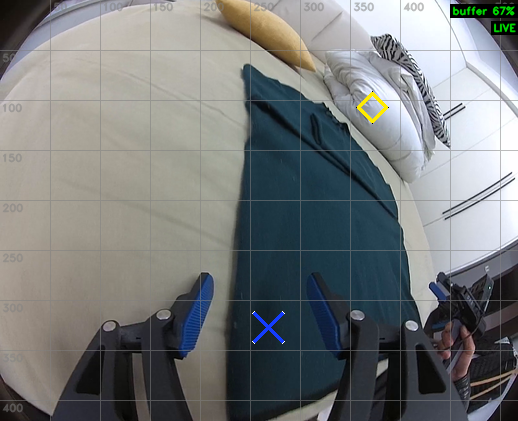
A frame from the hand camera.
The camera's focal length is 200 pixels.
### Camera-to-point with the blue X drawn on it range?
13.6 cm

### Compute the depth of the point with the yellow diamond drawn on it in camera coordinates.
51.5 cm

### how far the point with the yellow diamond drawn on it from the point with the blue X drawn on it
72.0 cm

